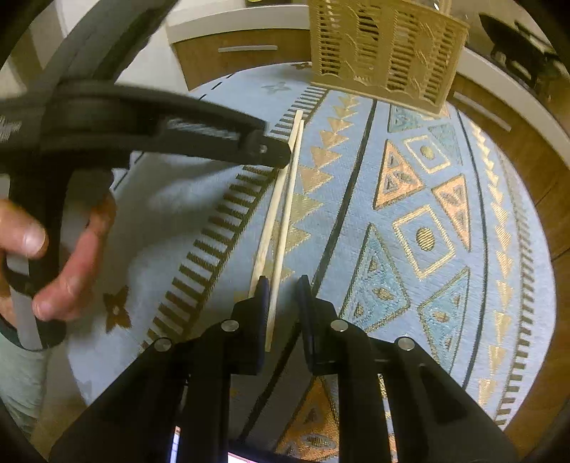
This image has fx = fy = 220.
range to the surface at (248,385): 4.2in.
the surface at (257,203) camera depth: 6.4in.
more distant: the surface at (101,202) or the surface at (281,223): The surface at (281,223).
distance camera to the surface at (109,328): 4.9in.
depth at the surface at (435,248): 5.2in.
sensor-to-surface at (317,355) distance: 2.9in.
